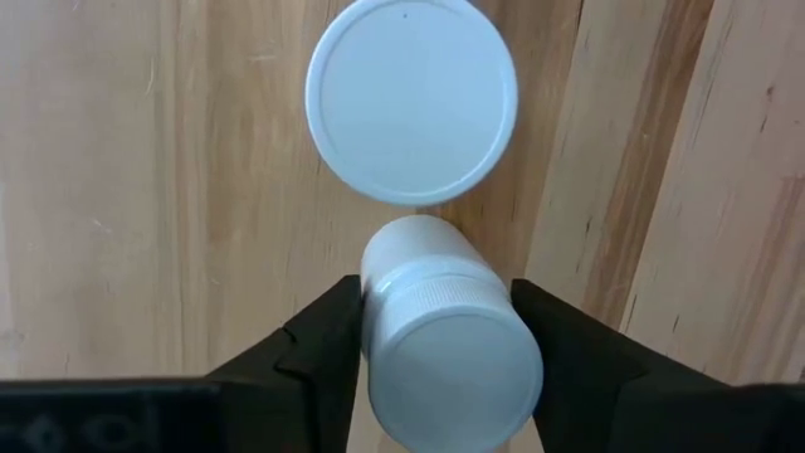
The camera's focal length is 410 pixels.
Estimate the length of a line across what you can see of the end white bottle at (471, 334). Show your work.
Real span ≈ 3.5 cm
Endpoints: (362, 334), (532, 334)
Span in the image = 532 - 362 = 170 px
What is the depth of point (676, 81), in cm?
13.9
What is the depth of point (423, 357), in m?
0.077
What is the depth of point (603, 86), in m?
0.138
